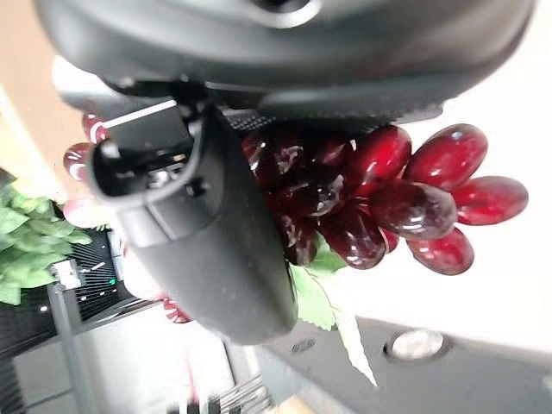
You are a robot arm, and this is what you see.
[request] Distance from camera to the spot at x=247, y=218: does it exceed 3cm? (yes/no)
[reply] yes
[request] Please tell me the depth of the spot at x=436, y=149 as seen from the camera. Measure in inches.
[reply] The spot at x=436, y=149 is at a depth of 3.7in.
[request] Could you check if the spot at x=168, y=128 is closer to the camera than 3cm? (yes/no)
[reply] no
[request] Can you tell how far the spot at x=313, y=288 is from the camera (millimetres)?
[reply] The spot at x=313, y=288 sits 120mm from the camera.
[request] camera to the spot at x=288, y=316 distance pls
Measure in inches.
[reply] The range from the camera to the spot at x=288, y=316 is 3.8in.
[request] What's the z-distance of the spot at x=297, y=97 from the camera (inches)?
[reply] The spot at x=297, y=97 appears at a camera distance of 2.2in.
